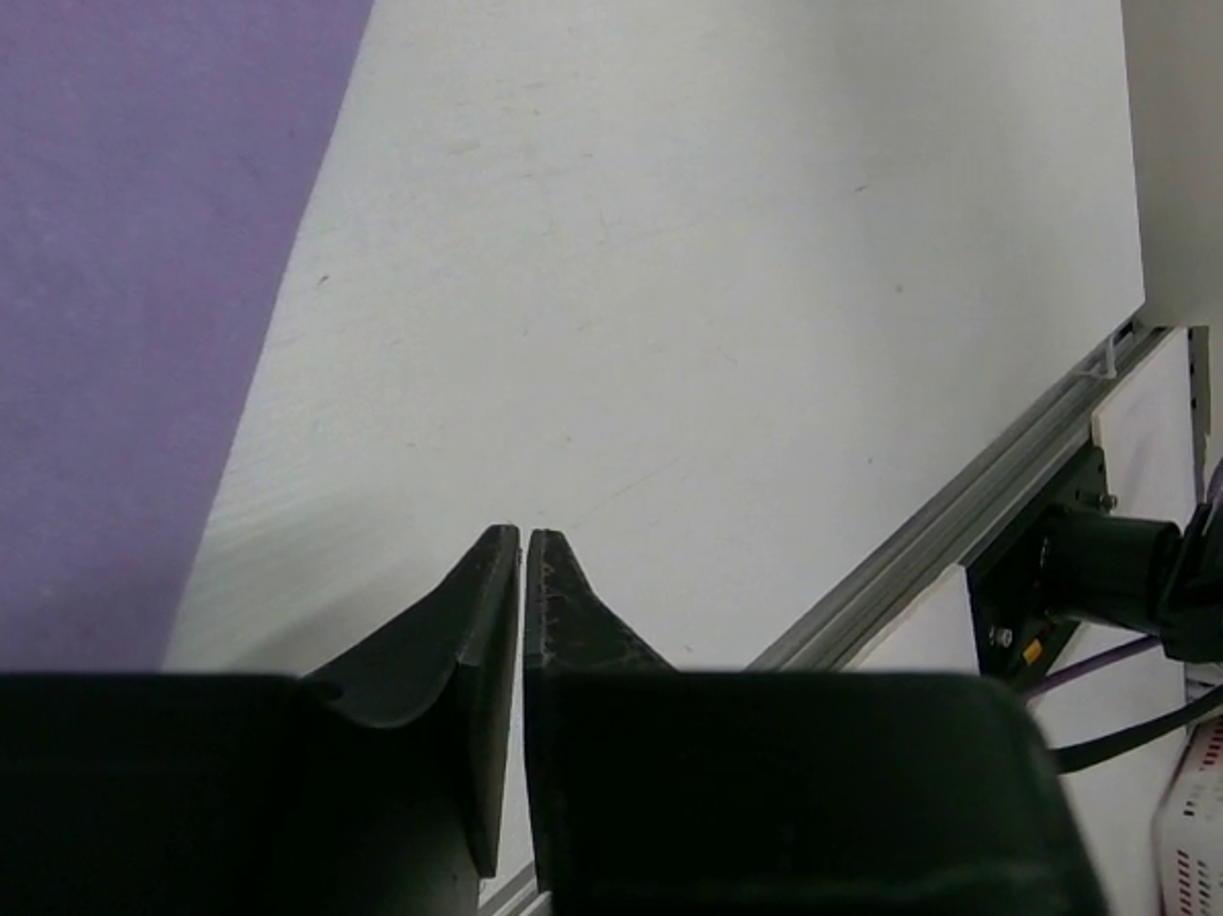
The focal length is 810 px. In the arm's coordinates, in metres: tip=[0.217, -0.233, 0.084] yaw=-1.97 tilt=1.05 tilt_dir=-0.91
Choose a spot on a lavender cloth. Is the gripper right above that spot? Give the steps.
Lavender cloth: at (123, 119)
Going straight down, the gripper lands at: (348, 517)
Offset right in the image ~ -0.052 m
Offset up in the image ~ 0.088 m
Image right, in the arm's axes = (cos(yaw), sin(yaw)) = (cos(-1.97), sin(-1.97)) = (-0.389, -0.921)
Image up, in the arm's axes = (-sin(yaw), cos(yaw)) = (0.921, -0.389)
Move = offset right * image right + offset up * image up = -0.052 * (-0.389, -0.921) + 0.088 * (0.921, -0.389) = (0.101, 0.014) m
Target = tip + move = (0.217, -0.233) + (0.101, 0.014) = (0.318, -0.219) m
Distance to move = sqrt(0.101**2 + 0.014**2) = 0.102 m
Lined up (within 0.02 m)? 0.102 >= 0.02, so no
